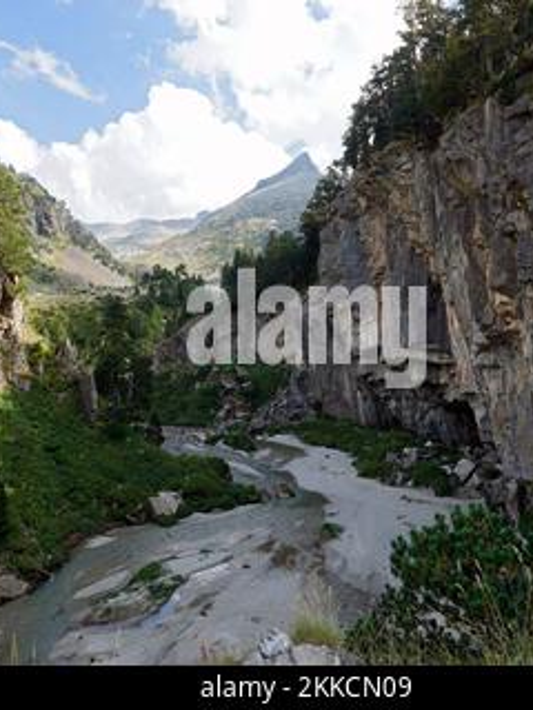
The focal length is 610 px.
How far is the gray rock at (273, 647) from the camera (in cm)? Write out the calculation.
Edges: (257, 645), (293, 645)
Real size: about 33.5 cm
Size in pixels = 293 - 257 = 36 px
Depth = focal length * real size / size in pixels = 610 * 33.5 / 36 = 567.6 cm
